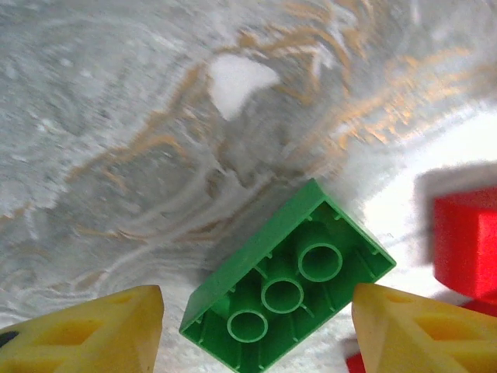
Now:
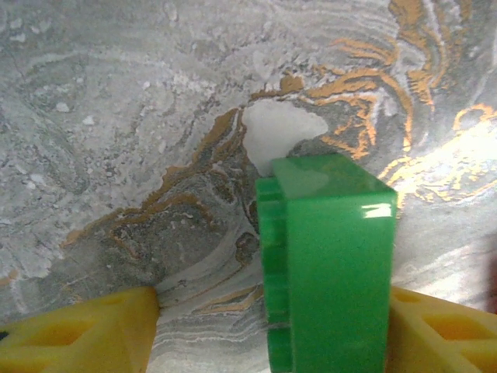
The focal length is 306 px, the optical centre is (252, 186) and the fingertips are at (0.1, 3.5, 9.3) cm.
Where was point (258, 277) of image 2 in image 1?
[225, 210]
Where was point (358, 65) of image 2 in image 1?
[300, 25]
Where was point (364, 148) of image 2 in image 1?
[310, 95]
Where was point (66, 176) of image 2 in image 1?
[68, 120]
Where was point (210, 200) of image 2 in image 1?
[185, 141]
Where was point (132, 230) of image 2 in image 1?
[122, 167]
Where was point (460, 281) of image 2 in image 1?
[403, 217]
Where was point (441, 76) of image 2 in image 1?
[370, 33]
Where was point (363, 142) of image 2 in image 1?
[309, 90]
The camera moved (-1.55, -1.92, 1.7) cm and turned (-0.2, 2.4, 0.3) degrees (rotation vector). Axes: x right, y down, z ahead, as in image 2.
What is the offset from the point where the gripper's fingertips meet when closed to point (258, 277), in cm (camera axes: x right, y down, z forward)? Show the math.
Match in image 1: (225, 210)
Lens distortion: small
With the camera's turn undone = (225, 210) rotated by (0.2, -2.4, -0.3) degrees = (212, 209)
Parallax in y = 209 - 277 = -68 px
Pixels from centre = 209 - 186 = 23 px
Depth = (focal length * move down - pixels from centre * move ahead) / parallax = (306 * (-1.92) - 23 * 1.7) / (-68) = (-587.52 - 39.1) / (-68) = -626.62 / (-68) = 9.2 cm
Right of the camera = (x - centre x) * depth / focal length = (258 - 252) * 9.2 / 306 = 0.2 cm
Down from the camera = (y - centre y) * depth / focal length = (277 - 186) * 9.2 / 306 = 2.7 cm
Offset = (right, down, depth) - fingertips = (0.2, 2.7, 9.2) - (0.1, 3.5, 9.3) = (0.1, -0.8, -0.1) cm
Would the fingertips close on that exact spot? yes
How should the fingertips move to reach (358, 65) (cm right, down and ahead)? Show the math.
Match in image 1: (300, 25)
Lens distortion: small
With the camera's turn undone = (300, 25) rotated by (0.2, -2.4, -0.3) degrees = (286, 24)
Parallax in x = 286 - 358 = -72 px
Pixels from centre = 286 - 252 = 34 px
Depth = (focal length * move right - pixels from centre * move ahead) / parallax = (306 * (-1.55) - 34 * 1.7) / (-72) = (-474.3 - 57.8) / (-72) = -532.1 / (-72) = 7.4 cm
Right of the camera = (x - centre x) * depth / focal length = (358 - 252) * 7.4 / 306 = 2.6 cm
Down from the camera = (y - centre y) * depth / focal length = (65 - 186) * 7.4 / 306 = -2.9 cm
Offset = (right, down, depth) - fingertips = (2.6, -2.9, 7.4) - (0.1, 3.5, 9.3) = (2.5, -6.4, -1.9) cm
Would the fingertips close on that exact spot? no
